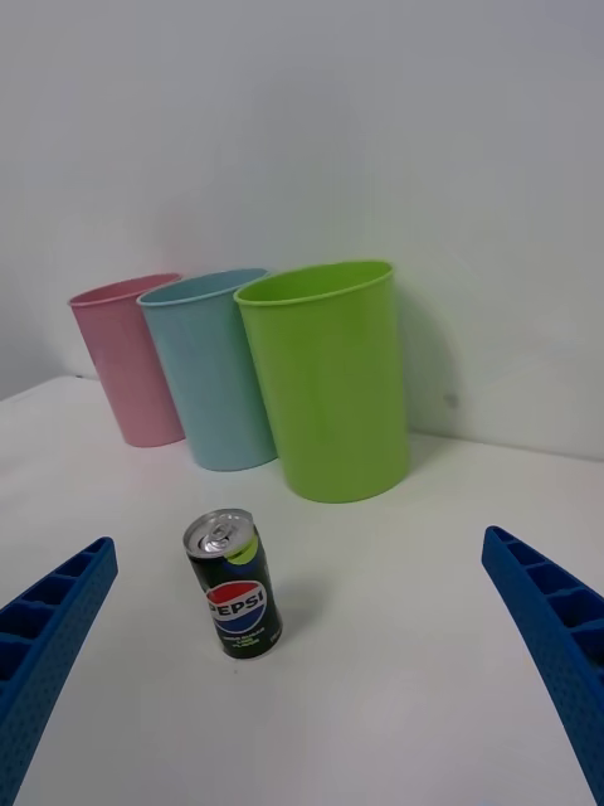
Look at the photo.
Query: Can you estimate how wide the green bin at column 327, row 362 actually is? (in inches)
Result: 5.5 in
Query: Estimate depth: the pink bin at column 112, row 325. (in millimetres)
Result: 647 mm
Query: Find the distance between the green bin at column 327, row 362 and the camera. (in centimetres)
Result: 45.6 cm
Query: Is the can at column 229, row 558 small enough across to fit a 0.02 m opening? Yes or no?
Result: no
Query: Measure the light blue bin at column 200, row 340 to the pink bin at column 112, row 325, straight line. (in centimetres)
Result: 16.9 cm
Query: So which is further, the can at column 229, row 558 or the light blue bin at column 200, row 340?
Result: the light blue bin
